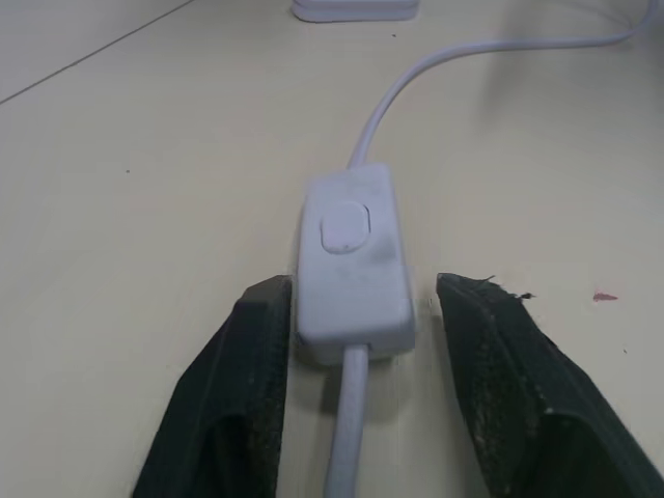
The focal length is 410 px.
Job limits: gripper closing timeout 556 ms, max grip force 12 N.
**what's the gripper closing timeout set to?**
556 ms

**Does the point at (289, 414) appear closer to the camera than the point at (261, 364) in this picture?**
no

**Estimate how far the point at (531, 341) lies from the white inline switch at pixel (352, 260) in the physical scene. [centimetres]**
4.1

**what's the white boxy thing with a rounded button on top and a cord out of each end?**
It looks like an inline cord switch.

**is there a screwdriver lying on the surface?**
No, there's no screwdriver in view.

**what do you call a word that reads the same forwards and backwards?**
It's called a palindrome.

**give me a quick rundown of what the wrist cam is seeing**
A white inline switch on a white cord sits on a pale, off-white surface between two dark gripper fingers. The cord curves off toward the top right, and part of another white object shows at the top edge. There are a few small dark specks and a reddish mark on the surface.

